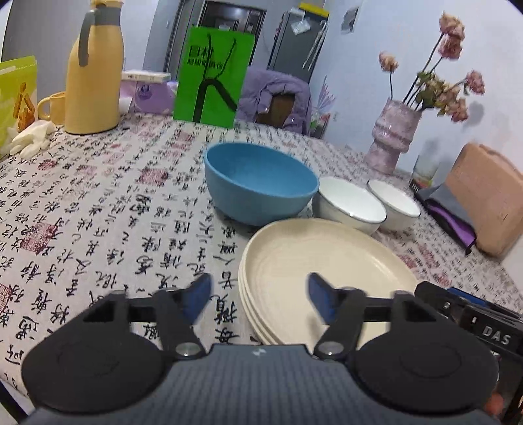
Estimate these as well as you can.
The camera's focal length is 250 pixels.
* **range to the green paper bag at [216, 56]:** 539mm.
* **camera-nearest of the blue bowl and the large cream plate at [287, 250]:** The large cream plate.
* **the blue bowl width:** 124mm.
